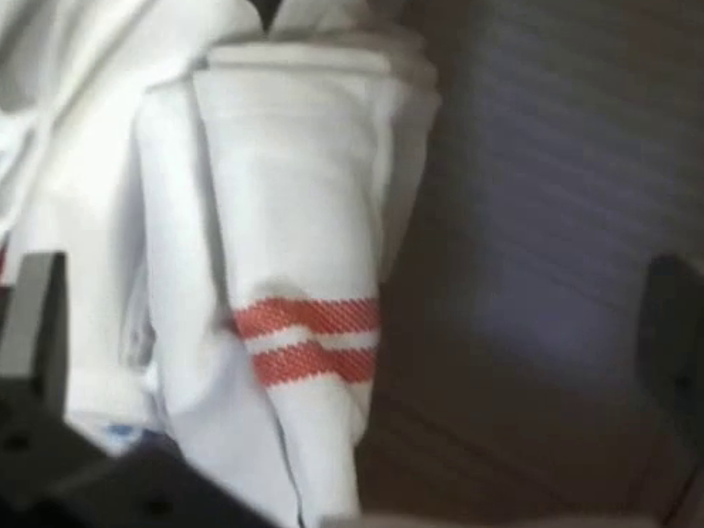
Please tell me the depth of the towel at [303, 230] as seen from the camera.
29.0 cm.
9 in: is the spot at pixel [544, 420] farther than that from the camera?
Yes.
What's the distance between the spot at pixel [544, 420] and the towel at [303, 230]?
23.2 cm.
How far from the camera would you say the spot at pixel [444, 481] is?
50.3 cm.
